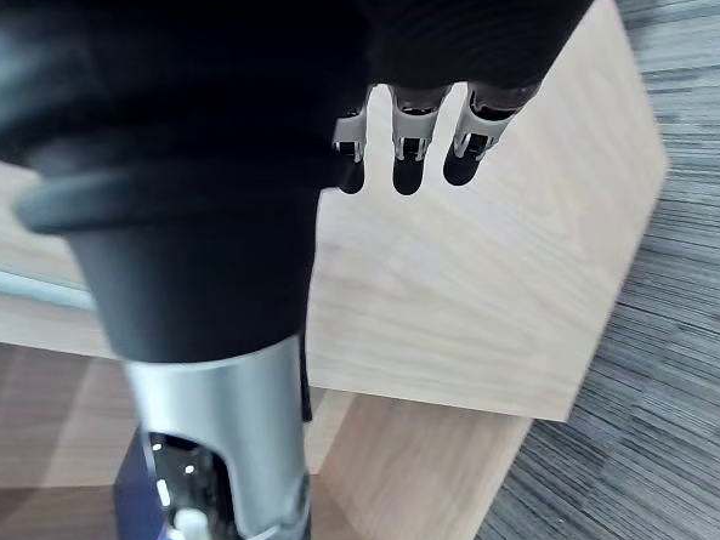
How far does the camera sit from the point at (607, 479) (millimetres)? Roughly is fine. Number only.
545

Find the distance between the point at (199, 391) and the camera. Give it in millimetres. Roughly is fine. Number only.
61

What's the depth of the point at (619, 345) in this frame (millimetres)? Roughly is fine. Number only.
593

Does the point at (529, 504) fall at a range of less than 300 millimetres from the camera? (Y/N)
N

